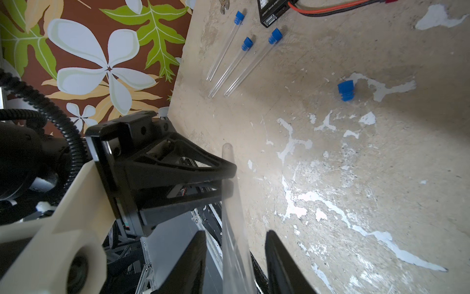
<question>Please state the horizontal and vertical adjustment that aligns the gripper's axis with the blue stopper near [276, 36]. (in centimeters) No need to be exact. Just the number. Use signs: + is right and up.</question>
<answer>+7, +12</answer>
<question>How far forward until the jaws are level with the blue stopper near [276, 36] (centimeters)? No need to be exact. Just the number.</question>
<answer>26</answer>
